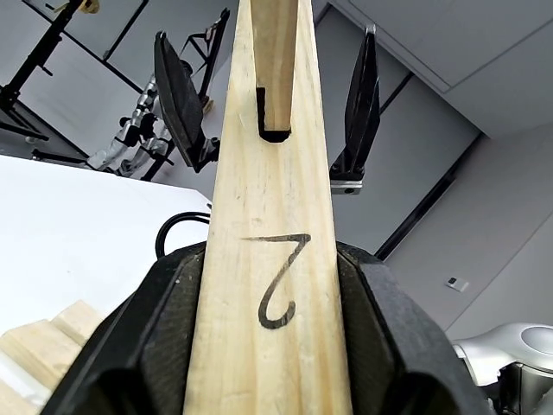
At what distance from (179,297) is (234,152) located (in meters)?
0.06

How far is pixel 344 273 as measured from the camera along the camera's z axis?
7.9cm

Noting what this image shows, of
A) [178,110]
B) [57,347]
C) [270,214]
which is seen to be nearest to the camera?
[270,214]

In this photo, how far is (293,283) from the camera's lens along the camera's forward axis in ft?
0.26

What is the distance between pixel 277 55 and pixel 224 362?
93 mm

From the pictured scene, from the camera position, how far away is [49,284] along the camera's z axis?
1.042 feet

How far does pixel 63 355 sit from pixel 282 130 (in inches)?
11.23

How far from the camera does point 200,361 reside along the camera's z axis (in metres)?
0.07

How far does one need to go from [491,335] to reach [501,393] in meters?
0.05

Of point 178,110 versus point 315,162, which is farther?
point 178,110

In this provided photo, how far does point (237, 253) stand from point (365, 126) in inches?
4.03

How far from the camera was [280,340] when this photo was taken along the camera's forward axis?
7.2 cm

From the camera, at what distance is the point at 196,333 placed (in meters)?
0.07

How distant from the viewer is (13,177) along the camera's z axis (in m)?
0.44

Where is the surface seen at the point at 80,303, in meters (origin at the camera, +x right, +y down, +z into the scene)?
(-0.235, 0.092, 0.314)

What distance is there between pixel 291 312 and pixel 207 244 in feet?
0.11

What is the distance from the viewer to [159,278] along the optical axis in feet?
0.22

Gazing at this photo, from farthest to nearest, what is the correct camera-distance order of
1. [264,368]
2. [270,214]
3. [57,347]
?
[57,347] > [270,214] > [264,368]

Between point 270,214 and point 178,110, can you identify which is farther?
point 178,110

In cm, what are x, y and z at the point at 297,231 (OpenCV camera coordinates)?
(0.7, 0.2, 8.7)

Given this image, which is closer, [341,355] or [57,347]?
[341,355]

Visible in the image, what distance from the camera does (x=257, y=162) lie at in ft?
0.33

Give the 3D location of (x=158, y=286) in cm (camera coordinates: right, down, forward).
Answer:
(-2.9, 1.5, 6.5)
